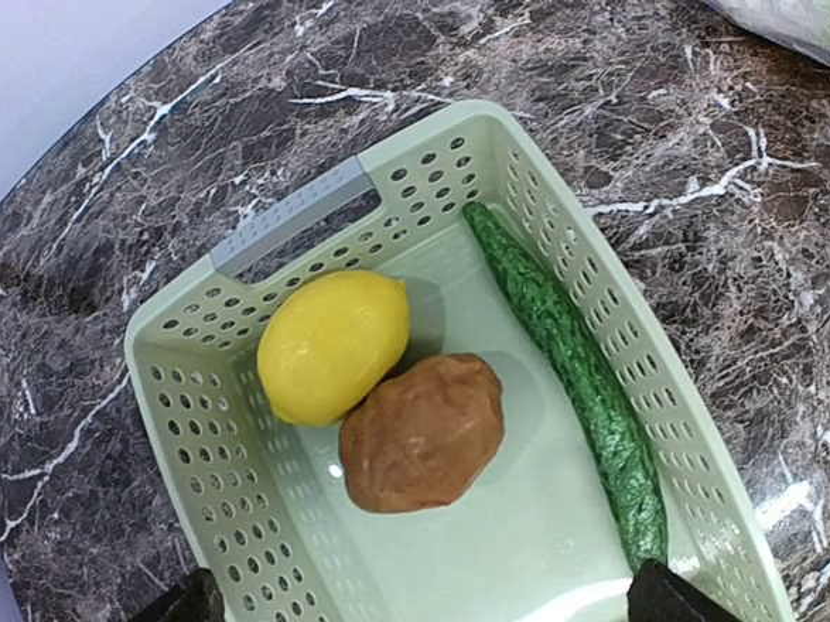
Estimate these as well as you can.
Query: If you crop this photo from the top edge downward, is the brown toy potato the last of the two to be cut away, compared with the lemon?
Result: yes
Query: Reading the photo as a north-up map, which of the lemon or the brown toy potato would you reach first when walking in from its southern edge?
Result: the brown toy potato
